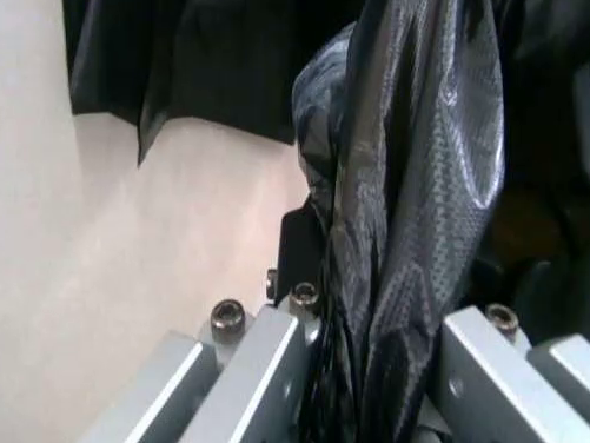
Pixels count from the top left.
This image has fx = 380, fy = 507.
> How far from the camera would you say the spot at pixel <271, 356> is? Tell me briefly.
I'd say 7.5 centimetres.
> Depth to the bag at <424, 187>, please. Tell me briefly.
Around 8.2 centimetres.
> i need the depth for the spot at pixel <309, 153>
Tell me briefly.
Maybe 12.6 centimetres.
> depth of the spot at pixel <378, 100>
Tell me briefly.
Estimated at 8.9 centimetres.
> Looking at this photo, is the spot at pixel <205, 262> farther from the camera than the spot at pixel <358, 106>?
Yes
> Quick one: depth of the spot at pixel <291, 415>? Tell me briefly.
I'd estimate 8.6 centimetres.
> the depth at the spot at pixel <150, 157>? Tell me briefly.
I'd say 35.9 centimetres.
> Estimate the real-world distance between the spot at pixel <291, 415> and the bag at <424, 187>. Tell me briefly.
My estimate is 4.8 centimetres.
